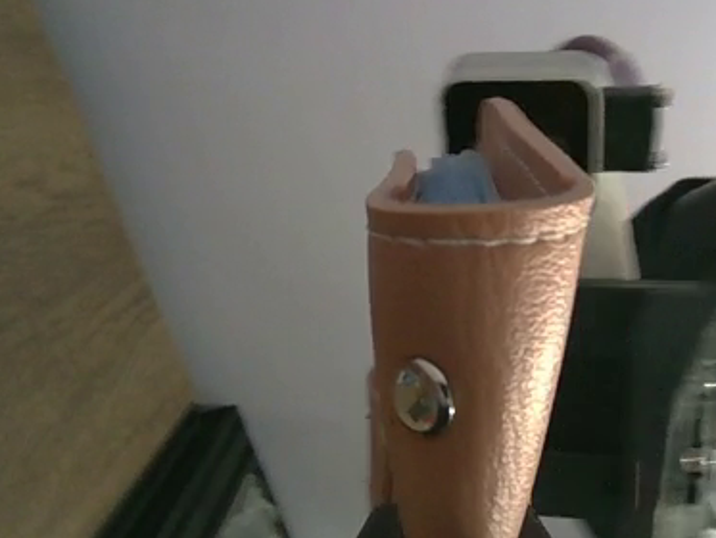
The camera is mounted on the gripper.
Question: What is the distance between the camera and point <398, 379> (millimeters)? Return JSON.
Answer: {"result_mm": 67}

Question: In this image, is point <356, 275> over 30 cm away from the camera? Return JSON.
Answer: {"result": true}

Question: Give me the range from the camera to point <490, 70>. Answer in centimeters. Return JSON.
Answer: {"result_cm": 19.3}

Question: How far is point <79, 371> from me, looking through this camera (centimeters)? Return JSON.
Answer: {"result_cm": 53.9}

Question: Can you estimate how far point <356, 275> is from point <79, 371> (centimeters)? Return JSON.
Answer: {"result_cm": 25.2}

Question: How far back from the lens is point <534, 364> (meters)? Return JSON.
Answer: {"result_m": 0.063}

